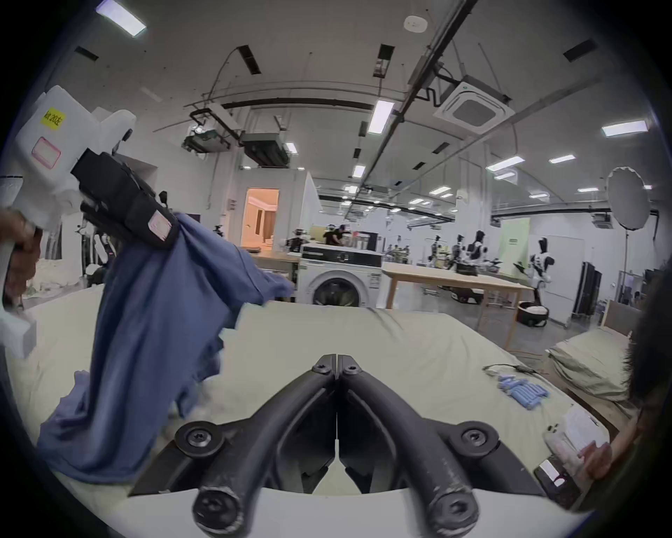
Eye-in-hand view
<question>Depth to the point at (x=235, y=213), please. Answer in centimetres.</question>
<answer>~590.2 cm</answer>
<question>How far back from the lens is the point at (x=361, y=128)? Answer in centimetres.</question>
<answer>~606.3 cm</answer>
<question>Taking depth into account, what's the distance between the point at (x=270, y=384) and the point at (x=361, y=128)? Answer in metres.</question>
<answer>~7.907 m</answer>
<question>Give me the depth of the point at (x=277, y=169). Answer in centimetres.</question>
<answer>~579.8 cm</answer>
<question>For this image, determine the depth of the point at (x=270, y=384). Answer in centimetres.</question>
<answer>~38.1 cm</answer>
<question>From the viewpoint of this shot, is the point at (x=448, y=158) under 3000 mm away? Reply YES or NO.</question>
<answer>NO</answer>
